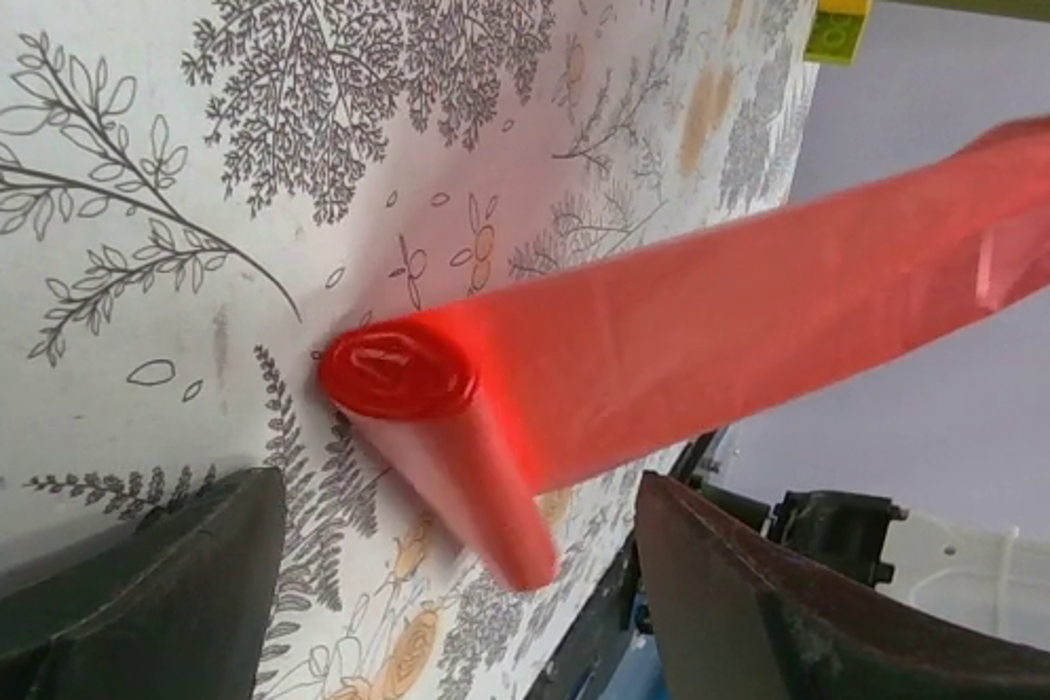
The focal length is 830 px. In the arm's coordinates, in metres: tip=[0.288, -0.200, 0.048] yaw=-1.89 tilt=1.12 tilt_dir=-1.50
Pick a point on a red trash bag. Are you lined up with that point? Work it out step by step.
Red trash bag: at (508, 394)
Where the gripper would land if it went straight down: (311, 442)
Error right in the picture ~ 0.026 m
Error up in the picture ~ 0.005 m
Picture right, in the arm's axes = (cos(yaw), sin(yaw)) = (cos(-1.89), sin(-1.89)) = (-0.314, -0.949)
Picture up, in the arm's axes = (-sin(yaw), cos(yaw)) = (0.949, -0.314)
Move = error right * picture right + error up * picture up = 0.026 * (-0.314, -0.949) + 0.005 * (0.949, -0.314) = (-0.003, -0.026) m
Goal = tip + move = (0.288, -0.200) + (-0.003, -0.026) = (0.285, -0.226) m
Distance to move = sqrt((-0.003)**2 + (-0.026)**2) = 0.026 m
Lined up (within 0.02 m)? 0.026 >= 0.02, so no
